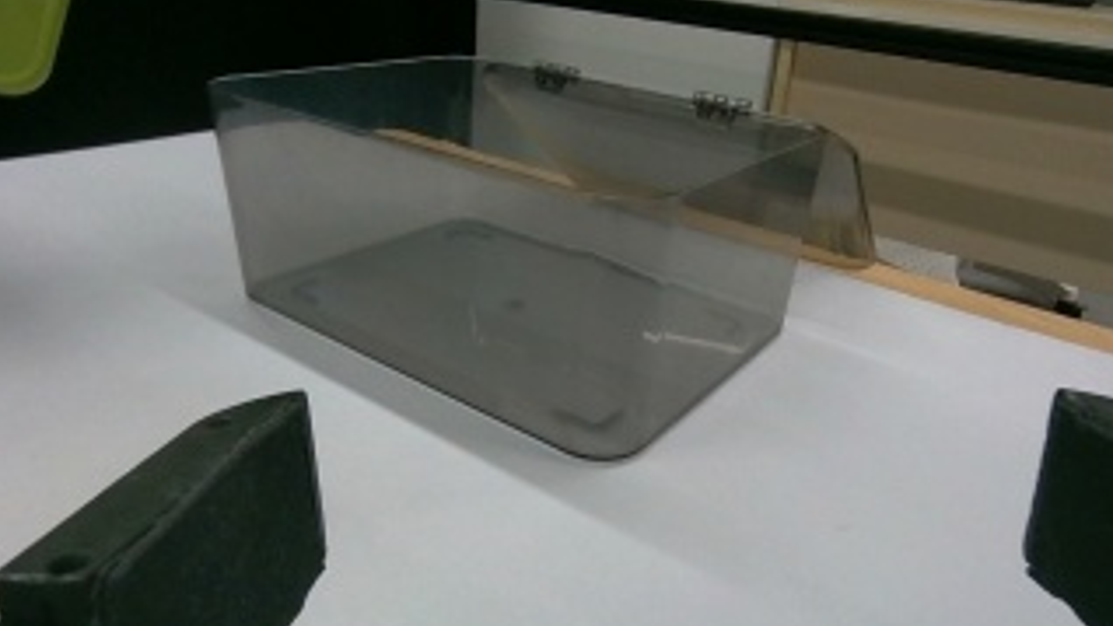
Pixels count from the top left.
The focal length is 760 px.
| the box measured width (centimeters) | 26 |
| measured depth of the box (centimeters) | 24 |
